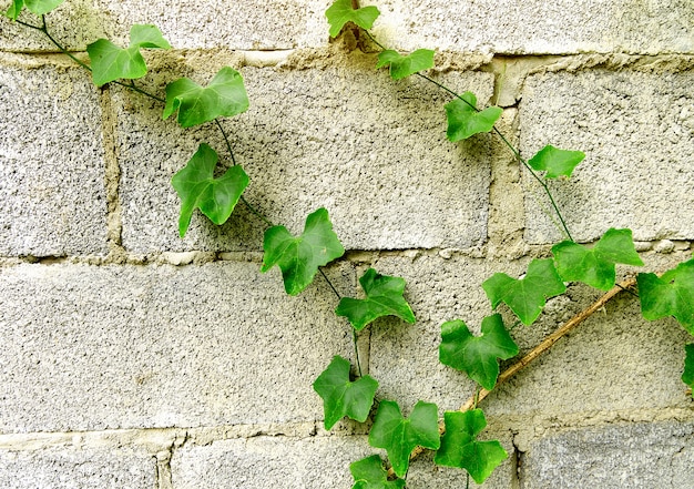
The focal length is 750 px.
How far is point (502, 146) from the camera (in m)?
0.826
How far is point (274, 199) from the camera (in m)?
0.823
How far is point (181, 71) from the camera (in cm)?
79.8
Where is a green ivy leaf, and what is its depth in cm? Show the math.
Position in the image: (207, 189)
Edge pixels: (183, 236), (216, 153)
Size in pixels = sqrt((216 - 183)^2 + (236 - 153)^2) = 89 px
Real size ≈ 9.4 cm
Depth = focal length * real size / size in pixels = 750 * 9.4 / 89 = 79.2 cm
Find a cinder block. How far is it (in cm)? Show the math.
Position in the image: (317, 160)
Edge pixels: (121, 166), (487, 156)
Size in pixels = sqrt((487 - 121)^2 + (166 - 156)^2) = 366 px
Real size ≈ 40.2 cm
Depth = focal length * real size / size in pixels = 750 * 40.2 / 366 = 82.4 cm
